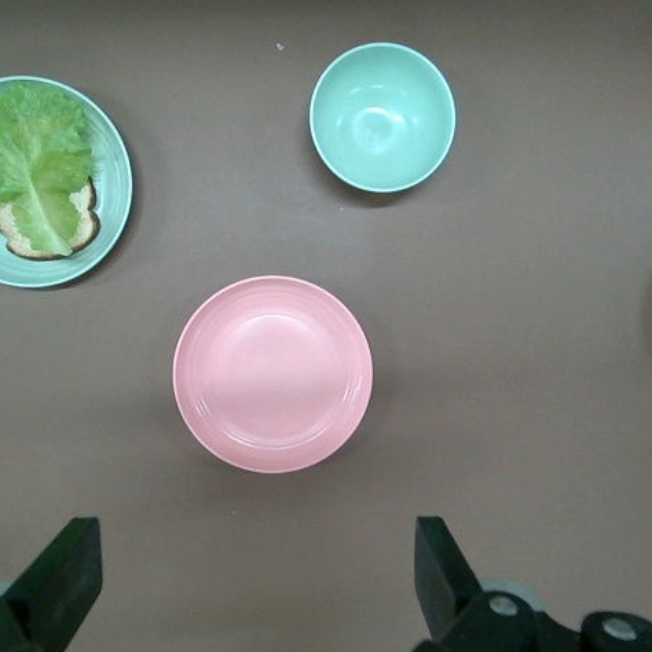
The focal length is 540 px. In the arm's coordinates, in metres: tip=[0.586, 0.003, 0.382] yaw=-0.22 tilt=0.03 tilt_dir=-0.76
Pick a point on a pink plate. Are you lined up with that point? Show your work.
Pink plate: pixel (271, 363)
Going straight down, the gripper lands at: (274, 350)
Gap right in the image ≈ -0.003 m
Gap up in the image ≈ -0.014 m
Image right, in the arm's axes = (cos(yaw), sin(yaw)) = (cos(-0.22), sin(-0.22)) = (0.976, -0.218)
Image up, in the arm's axes = (-sin(yaw), cos(yaw)) = (0.218, 0.976)
Move = gap right × image right + gap up × image up = -0.003 × (0.976, -0.218) + (-0.014) × (0.218, 0.976) = (-0.006, -0.013) m
New position = tip + move = (0.586, 0.003) + (-0.006, -0.013) = (0.580, -0.010) m
Distance to move = √((-0.006)² + (-0.013)²) = 0.014 m
Lined up (within 0.02 m)? 0.014 < 0.02, so yes
